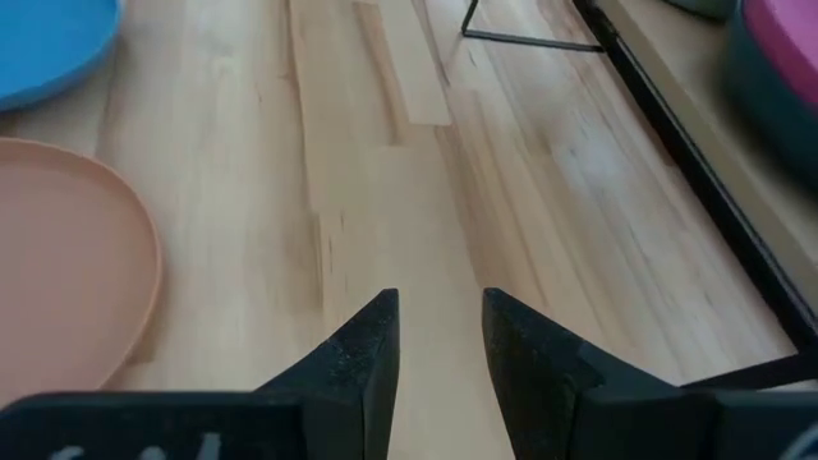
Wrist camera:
Wrist image vertical direction from the gripper axis for the blue plate at (58, 32): up
fingertip-to-blue plate at (58, 32) lateral offset (centimeters; count right as positive): -28.0
fingertips to the blue plate at (58, 32) along approach axis (centimeters): 25.2
